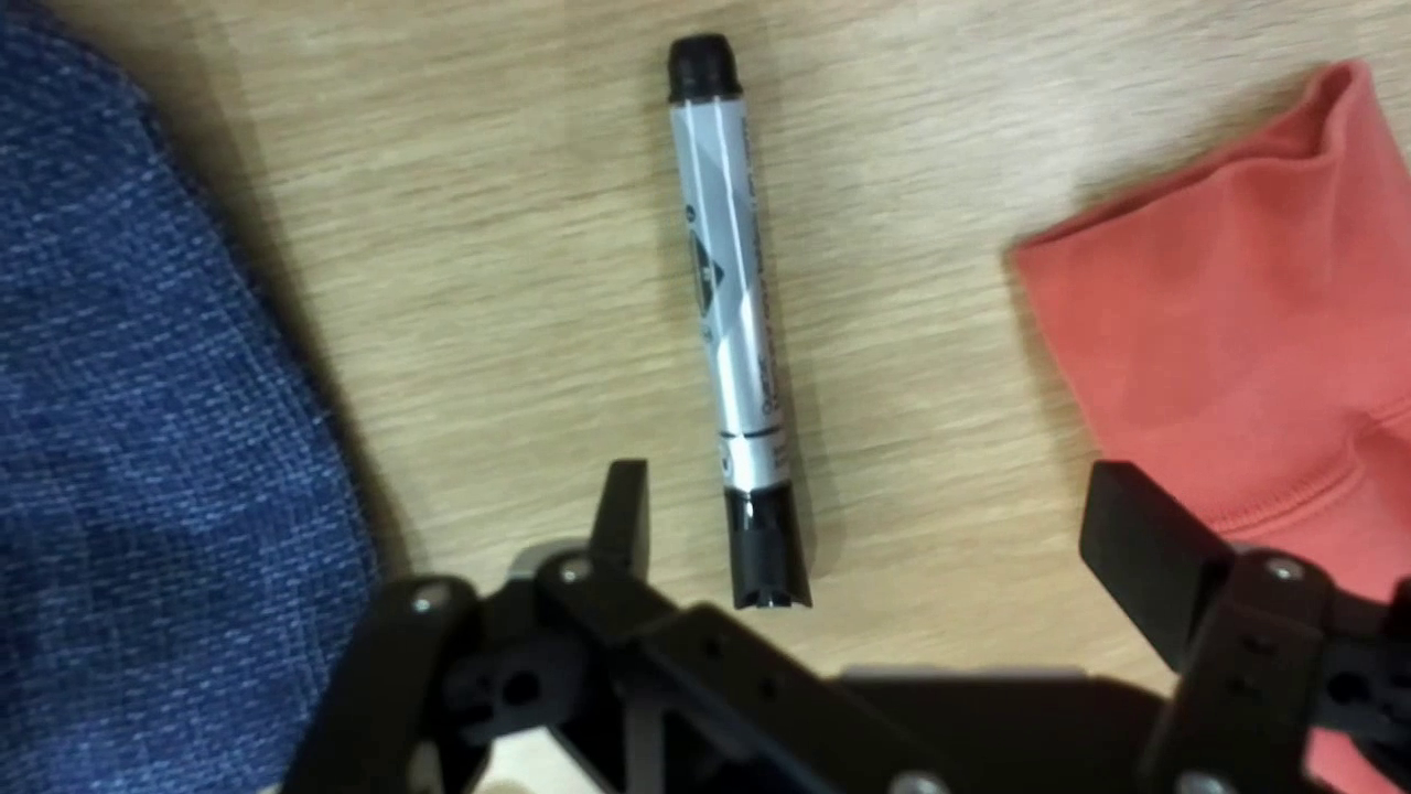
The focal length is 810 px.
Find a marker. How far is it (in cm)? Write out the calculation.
Position in the image: (708, 97)
Edges: (701, 327), (769, 318)
Size in pixels = √((769 - 701)² + (327 - 318)²) = 69 px
True size ≈ 1.5 cm
Depth = focal length × true size / size in pixels = 810 × 1.5 / 69 = 17.6 cm
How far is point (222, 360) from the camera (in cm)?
17.9
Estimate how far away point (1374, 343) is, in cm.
18.7
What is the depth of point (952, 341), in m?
0.200
